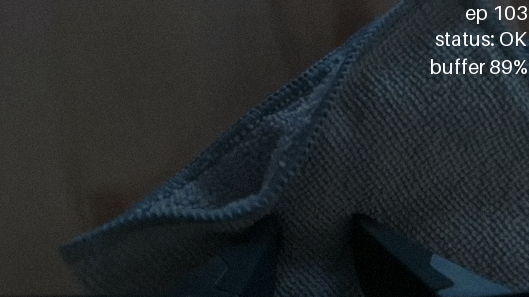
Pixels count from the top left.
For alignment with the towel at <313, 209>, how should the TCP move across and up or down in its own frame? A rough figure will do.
left: 2 mm; up: 9 mm

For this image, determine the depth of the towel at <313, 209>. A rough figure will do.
about 102 mm

